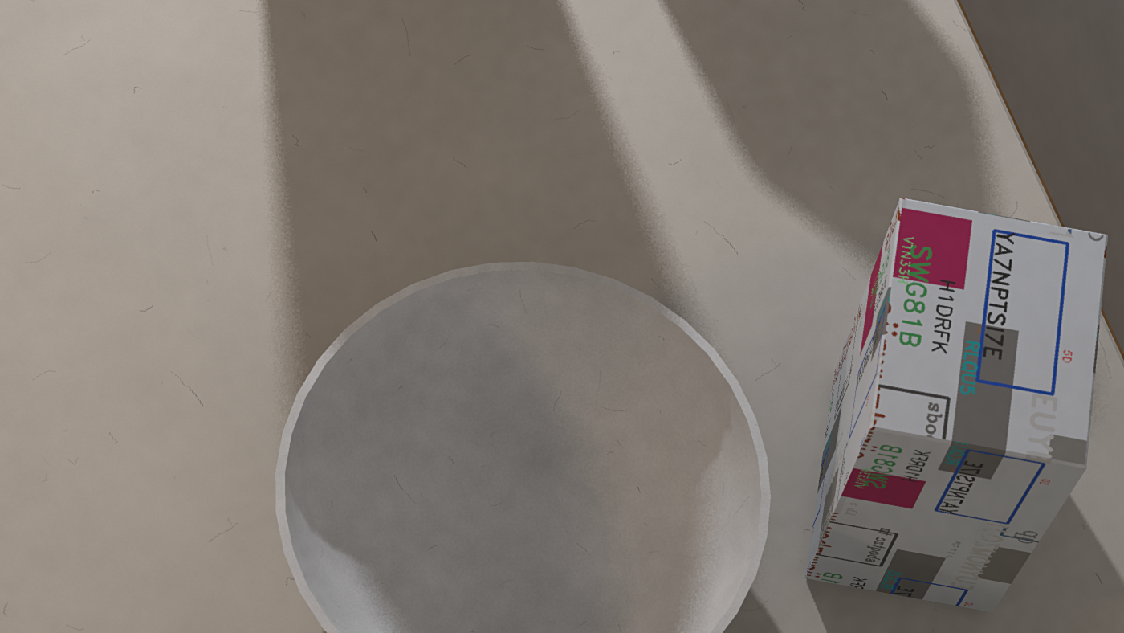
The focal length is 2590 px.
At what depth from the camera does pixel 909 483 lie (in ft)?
2.597

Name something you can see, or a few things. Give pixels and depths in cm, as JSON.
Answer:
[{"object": "box", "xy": [959, 405], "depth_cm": 76.5}]

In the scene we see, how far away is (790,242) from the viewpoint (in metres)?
0.936

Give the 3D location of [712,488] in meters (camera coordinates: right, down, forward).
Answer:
(0.050, 0.057, 0.862)

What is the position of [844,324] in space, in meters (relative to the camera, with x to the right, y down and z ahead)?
(0.101, 0.003, 0.924)

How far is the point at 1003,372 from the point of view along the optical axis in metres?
0.770

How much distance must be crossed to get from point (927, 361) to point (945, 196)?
18.9 centimetres

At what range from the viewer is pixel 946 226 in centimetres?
78.9

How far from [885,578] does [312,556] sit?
0.631 ft

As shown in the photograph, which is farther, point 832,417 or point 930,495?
point 832,417

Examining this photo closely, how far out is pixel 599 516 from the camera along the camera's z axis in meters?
0.883

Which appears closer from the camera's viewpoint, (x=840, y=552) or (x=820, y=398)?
(x=840, y=552)

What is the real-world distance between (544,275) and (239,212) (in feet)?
0.430

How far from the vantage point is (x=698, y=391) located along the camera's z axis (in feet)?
2.831

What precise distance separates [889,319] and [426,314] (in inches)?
6.67

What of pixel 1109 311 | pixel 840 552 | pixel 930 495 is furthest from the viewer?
pixel 1109 311

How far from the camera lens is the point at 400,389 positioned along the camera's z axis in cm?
87.6

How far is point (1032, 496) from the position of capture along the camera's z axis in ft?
2.573
